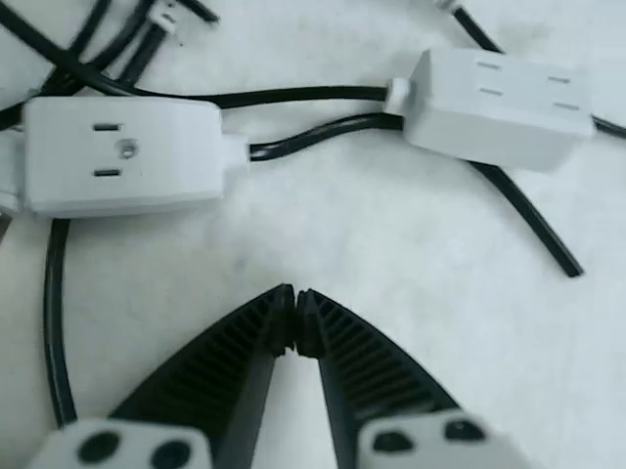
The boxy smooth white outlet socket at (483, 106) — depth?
That's 15.0 cm.
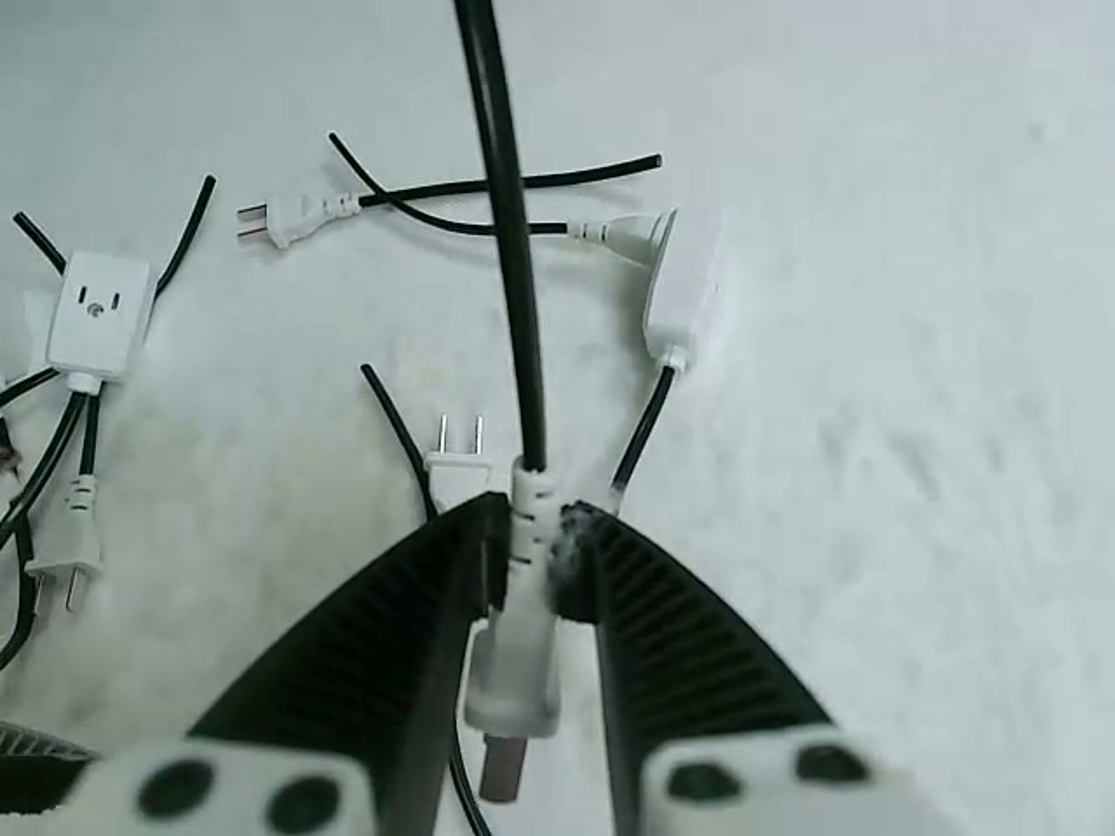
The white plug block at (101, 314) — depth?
That's 31.7 cm.
